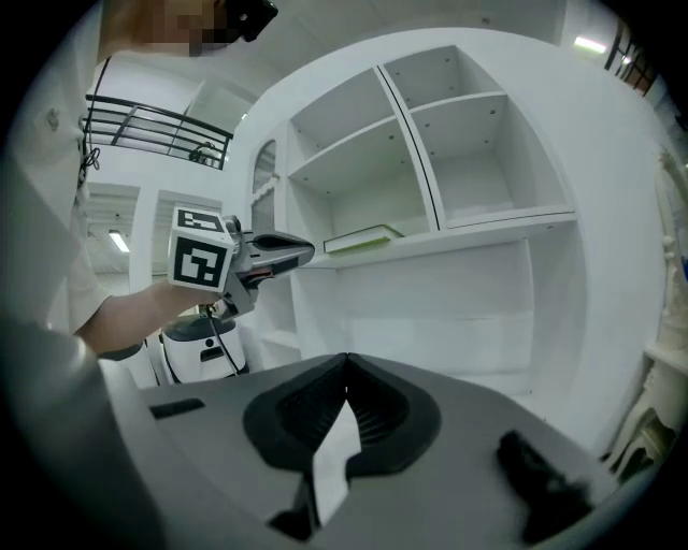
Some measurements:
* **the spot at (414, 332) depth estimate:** 52.5 centimeters
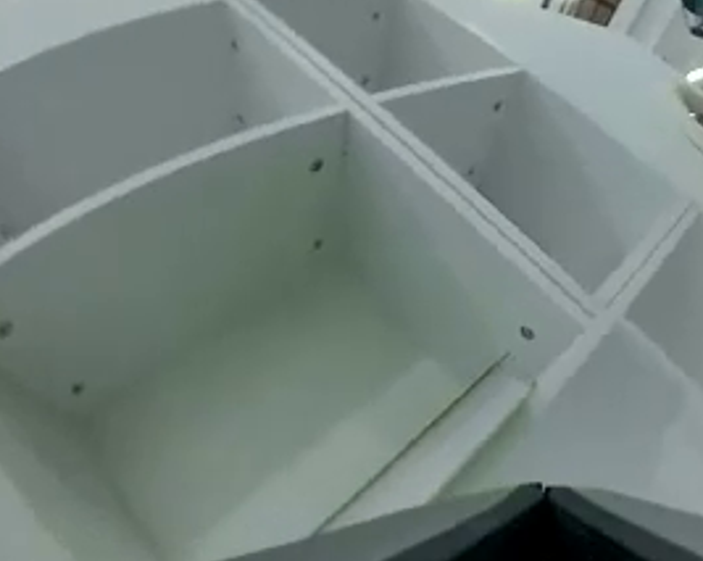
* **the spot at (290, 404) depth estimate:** 48.3 centimeters
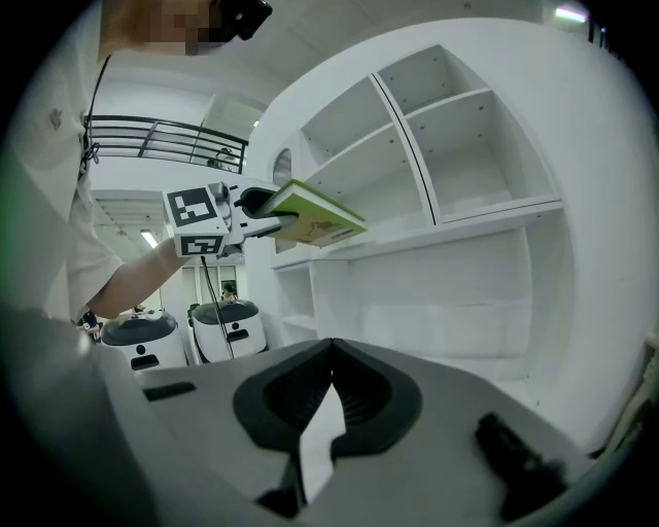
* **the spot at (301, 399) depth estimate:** 6.9 centimeters
